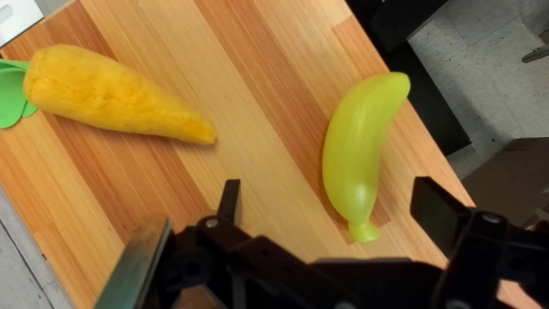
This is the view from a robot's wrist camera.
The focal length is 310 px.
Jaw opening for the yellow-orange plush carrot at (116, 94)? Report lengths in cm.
3.9 cm
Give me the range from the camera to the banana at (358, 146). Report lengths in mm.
193 mm
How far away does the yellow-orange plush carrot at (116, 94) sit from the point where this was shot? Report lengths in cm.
18.2 cm
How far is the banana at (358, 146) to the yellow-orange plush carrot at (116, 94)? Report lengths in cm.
14.6 cm
